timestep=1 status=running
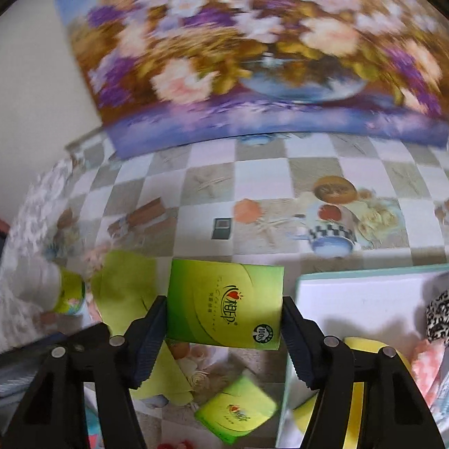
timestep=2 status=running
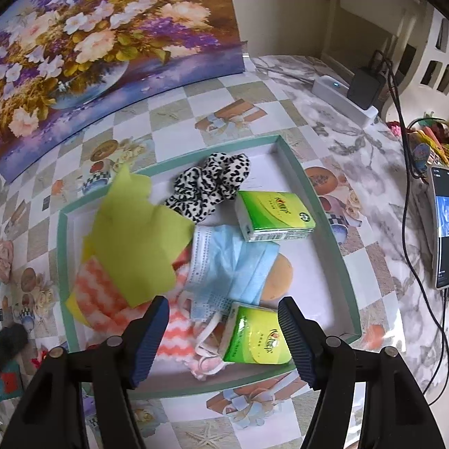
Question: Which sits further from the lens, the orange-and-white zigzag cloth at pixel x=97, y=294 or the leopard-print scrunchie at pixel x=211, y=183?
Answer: the leopard-print scrunchie

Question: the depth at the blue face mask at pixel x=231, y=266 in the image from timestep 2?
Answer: 17.2 centimeters

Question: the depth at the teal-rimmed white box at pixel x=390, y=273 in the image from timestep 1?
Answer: 14.0 centimeters

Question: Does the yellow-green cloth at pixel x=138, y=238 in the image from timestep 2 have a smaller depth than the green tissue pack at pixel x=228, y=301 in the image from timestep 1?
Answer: no

